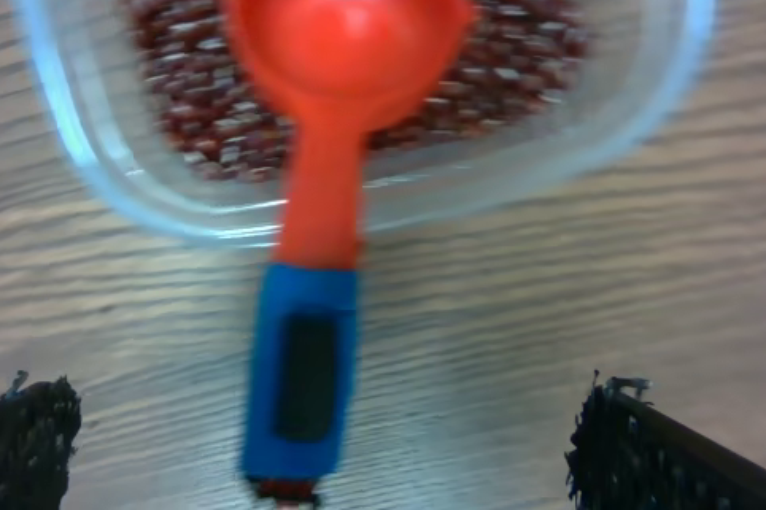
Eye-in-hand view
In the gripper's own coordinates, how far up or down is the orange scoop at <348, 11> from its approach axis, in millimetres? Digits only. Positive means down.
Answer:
-64
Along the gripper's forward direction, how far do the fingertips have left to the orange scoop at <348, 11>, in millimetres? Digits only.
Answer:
103
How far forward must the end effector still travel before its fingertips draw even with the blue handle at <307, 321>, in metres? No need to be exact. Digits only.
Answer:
0.02
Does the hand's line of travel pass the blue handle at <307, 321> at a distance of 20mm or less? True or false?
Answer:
true
